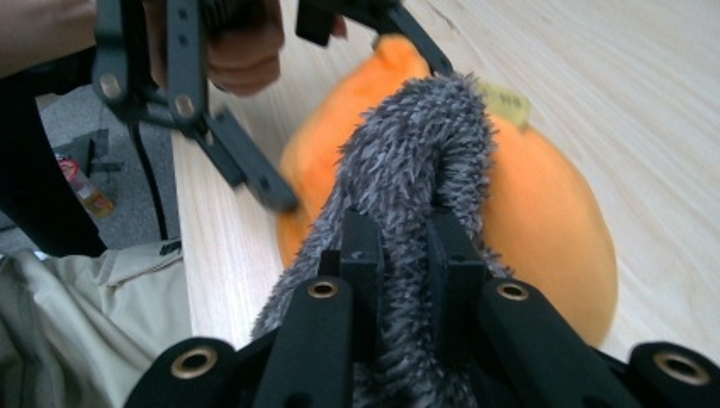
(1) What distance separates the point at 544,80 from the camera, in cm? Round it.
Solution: Roughly 29 cm from the viewpoint.
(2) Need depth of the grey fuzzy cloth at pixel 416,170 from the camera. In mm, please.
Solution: Close to 90 mm.
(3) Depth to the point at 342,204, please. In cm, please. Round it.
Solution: 9 cm or so.
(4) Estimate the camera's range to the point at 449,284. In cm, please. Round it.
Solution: Looks like 7 cm.
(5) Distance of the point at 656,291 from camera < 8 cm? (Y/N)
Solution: N
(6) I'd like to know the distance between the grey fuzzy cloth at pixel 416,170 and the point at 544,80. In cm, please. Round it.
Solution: The distance is about 25 cm.
